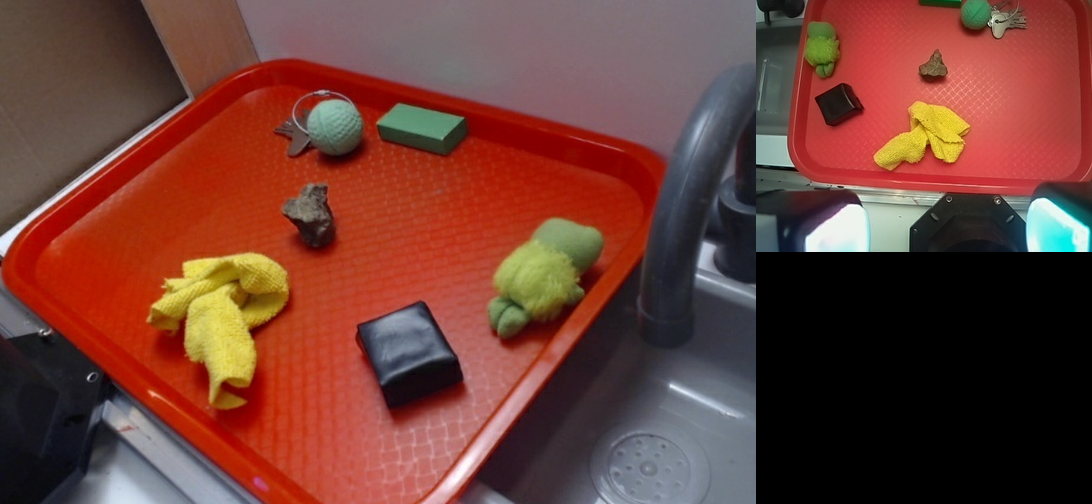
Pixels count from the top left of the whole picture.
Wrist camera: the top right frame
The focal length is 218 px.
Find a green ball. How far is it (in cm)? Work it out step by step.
Location: (976, 13)
Edge pixels: (960, 13), (990, 13)
Apparent span = 990 - 960 = 30 px
Actual span: about 3.9 cm
Depth = focal length * actual span / apparent span = 218 * 3.9 / 30 = 28.3 cm
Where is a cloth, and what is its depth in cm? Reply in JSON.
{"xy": [926, 136], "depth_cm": 26.0}
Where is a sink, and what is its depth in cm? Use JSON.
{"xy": [766, 90], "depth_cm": 30.7}
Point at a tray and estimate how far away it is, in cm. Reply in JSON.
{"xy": [1087, 96], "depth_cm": 28.1}
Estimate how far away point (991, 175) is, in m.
0.284
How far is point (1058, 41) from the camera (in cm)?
29.6
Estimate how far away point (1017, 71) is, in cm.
29.5
